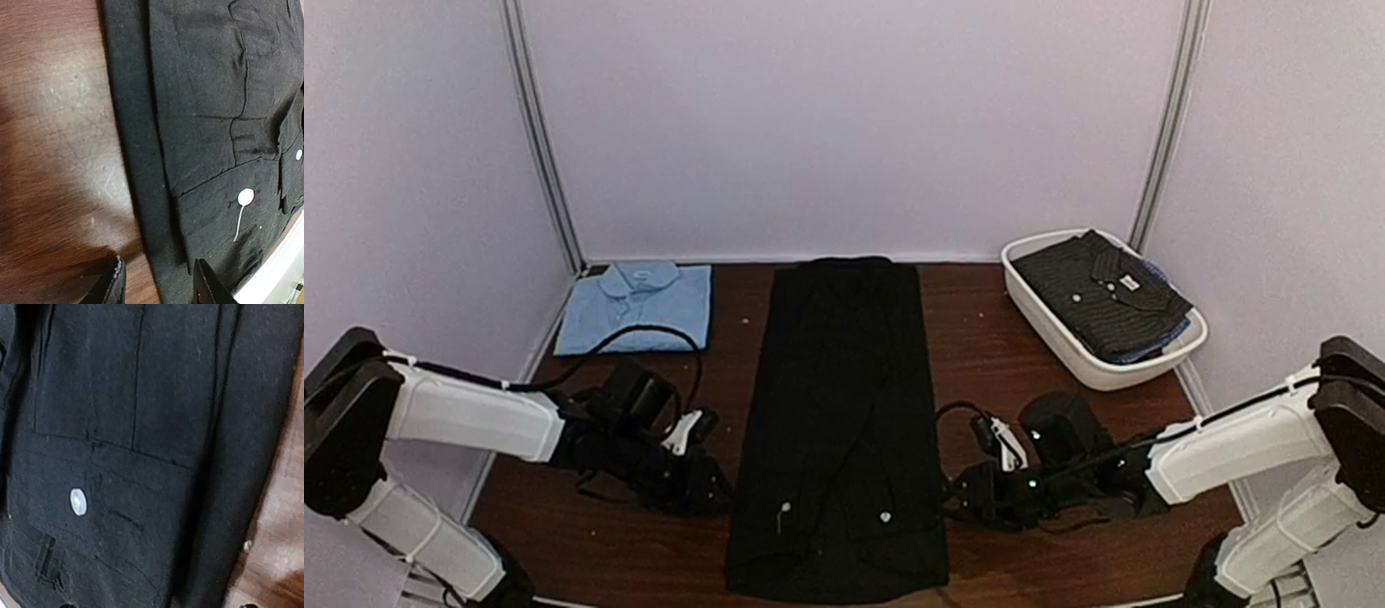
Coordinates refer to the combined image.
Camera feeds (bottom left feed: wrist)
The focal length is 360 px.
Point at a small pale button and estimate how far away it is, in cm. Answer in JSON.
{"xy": [76, 499], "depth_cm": 15.3}
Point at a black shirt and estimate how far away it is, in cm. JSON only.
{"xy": [147, 319], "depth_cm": 12.0}
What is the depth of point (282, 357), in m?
0.093
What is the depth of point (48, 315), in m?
0.169
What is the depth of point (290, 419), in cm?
9.5
